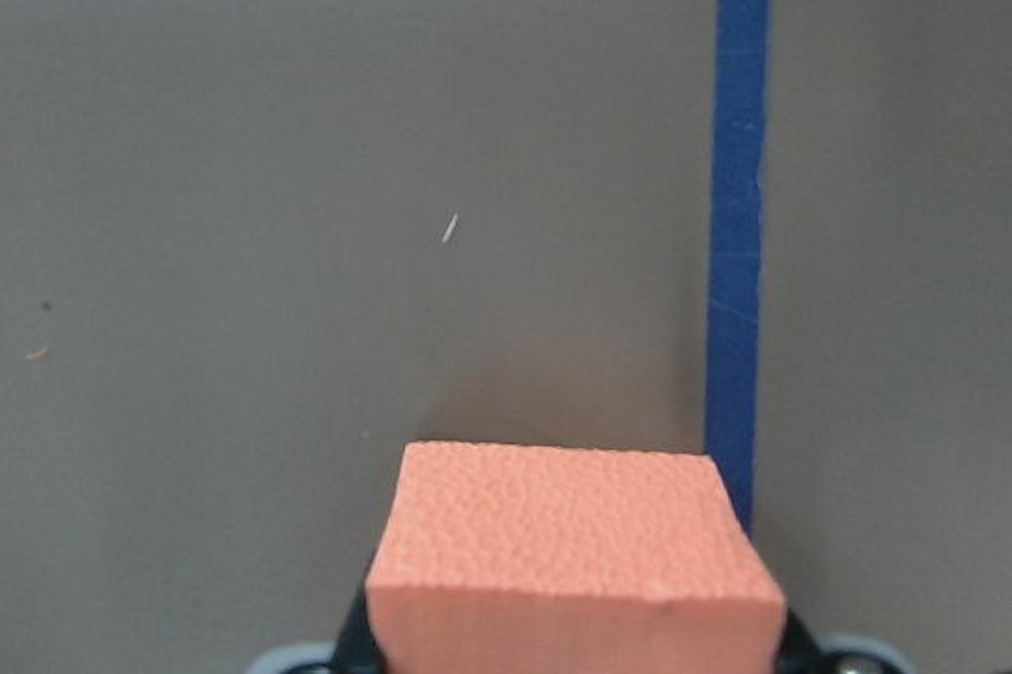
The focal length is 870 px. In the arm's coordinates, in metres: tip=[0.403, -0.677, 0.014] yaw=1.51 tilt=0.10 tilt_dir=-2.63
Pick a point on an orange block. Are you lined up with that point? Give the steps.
Orange block: pixel (553, 585)
Going straight down, the gripper lands at: (557, 591)
Error right in the image ~ 0.000 m
Error up in the image ~ 0.019 m
Image right, in the arm's axes = (cos(yaw), sin(yaw)) = (cos(1.51), sin(1.51)) = (0.061, 0.998)
Image up, in the arm's axes = (-sin(yaw), cos(yaw)) = (-0.998, 0.061)
Move = error right * image right + error up * image up = 0.000 * (0.061, 0.998) + 0.019 * (-0.998, 0.061) = (-0.019, 0.001) m
Target = tip + move = (0.403, -0.677) + (-0.019, 0.001) = (0.384, -0.676) m
Length of the move = sqrt((-0.019)**2 + 0.001**2) = 0.019 m
Lined up (within 0.02 m)? 0.019 < 0.02, so yes
